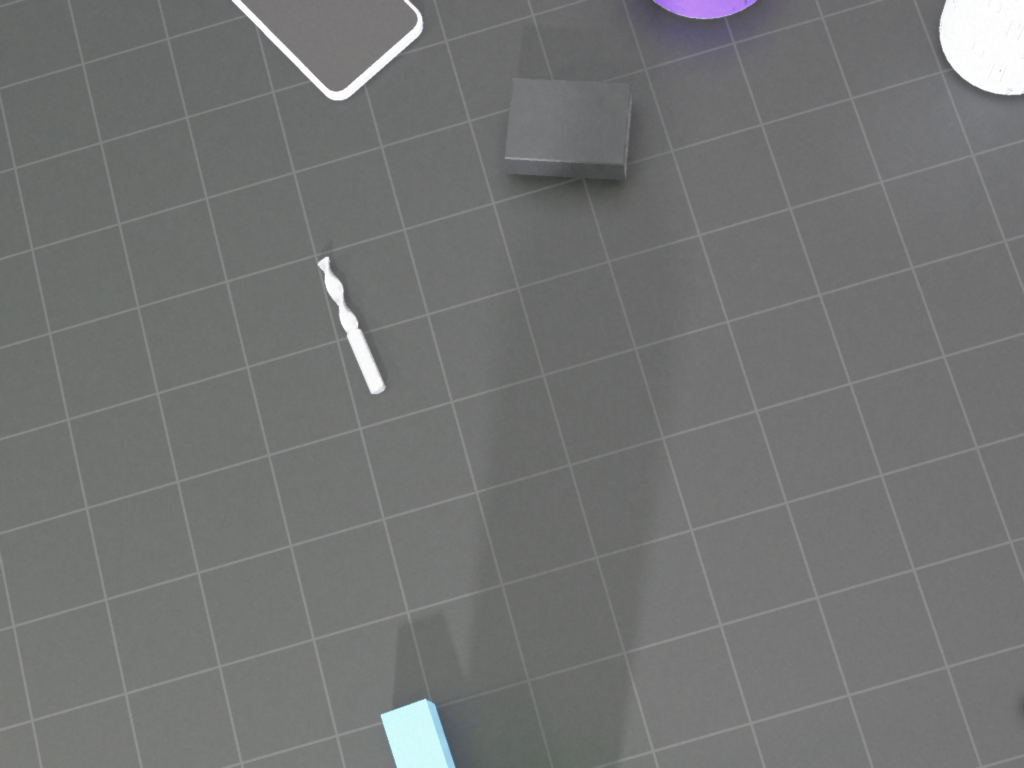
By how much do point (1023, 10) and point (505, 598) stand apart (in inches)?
15.27

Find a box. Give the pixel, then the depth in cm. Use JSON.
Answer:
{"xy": [568, 128], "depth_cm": 92.9}

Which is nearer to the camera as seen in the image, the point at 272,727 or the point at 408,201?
the point at 272,727

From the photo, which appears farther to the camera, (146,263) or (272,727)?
(146,263)

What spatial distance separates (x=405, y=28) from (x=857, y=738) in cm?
45.3

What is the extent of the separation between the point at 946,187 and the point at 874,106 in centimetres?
6.0

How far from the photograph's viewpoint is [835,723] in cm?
86.1

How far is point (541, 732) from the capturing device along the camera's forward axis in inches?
34.39

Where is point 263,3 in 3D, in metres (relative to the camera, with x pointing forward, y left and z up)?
(0.981, 0.140, 0.215)

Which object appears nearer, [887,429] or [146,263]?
[887,429]

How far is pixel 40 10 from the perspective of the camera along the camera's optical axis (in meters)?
1.003

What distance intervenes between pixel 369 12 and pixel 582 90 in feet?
0.440

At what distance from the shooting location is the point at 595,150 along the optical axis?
0.925 metres

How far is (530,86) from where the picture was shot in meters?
0.937

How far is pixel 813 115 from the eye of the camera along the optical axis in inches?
37.13

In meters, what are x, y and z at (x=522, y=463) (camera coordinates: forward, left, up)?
(0.909, -0.005, -0.042)

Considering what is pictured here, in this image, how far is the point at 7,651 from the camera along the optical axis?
2.983 ft

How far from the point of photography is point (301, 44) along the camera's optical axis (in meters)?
0.973
